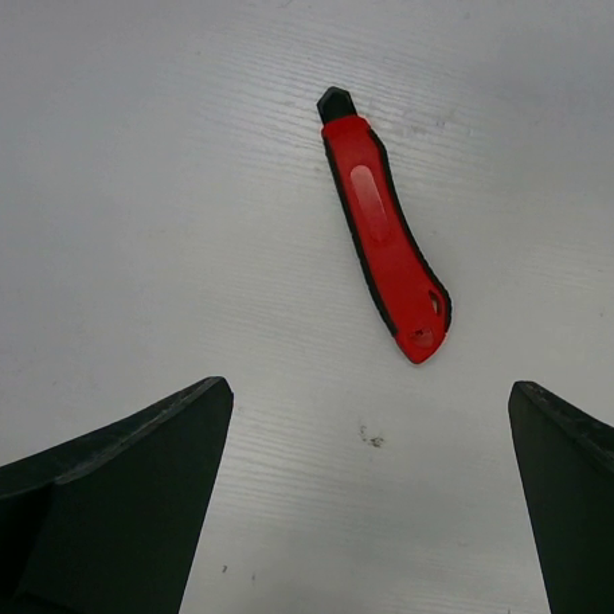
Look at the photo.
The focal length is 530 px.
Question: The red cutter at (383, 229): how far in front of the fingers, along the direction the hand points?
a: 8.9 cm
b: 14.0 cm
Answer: b: 14.0 cm

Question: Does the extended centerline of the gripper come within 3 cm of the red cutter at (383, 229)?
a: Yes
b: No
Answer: b: No

